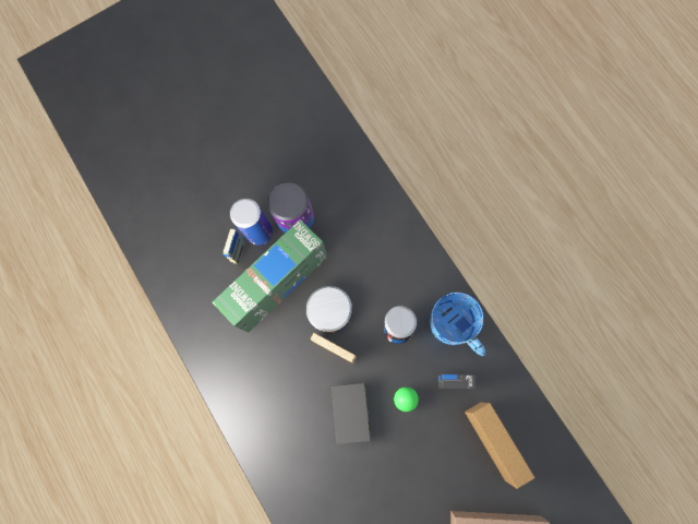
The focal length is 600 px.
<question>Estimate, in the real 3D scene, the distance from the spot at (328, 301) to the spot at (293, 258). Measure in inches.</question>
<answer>4.7 inches</answer>
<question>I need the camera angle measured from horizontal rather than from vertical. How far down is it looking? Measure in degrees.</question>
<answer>77 degrees</answer>
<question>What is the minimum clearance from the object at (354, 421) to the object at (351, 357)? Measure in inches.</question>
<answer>1.5 inches</answer>
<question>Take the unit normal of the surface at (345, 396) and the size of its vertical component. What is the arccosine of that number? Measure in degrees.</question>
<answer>0 degrees</answer>
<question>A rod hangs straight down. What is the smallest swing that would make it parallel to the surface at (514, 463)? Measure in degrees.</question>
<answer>90 degrees</answer>
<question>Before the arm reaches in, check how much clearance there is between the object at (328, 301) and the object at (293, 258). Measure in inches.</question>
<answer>1.4 inches</answer>
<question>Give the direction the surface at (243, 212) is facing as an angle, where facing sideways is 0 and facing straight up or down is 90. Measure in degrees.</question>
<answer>90 degrees</answer>
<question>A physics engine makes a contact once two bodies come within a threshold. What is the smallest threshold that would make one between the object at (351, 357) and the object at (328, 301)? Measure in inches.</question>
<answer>0.4 inches</answer>
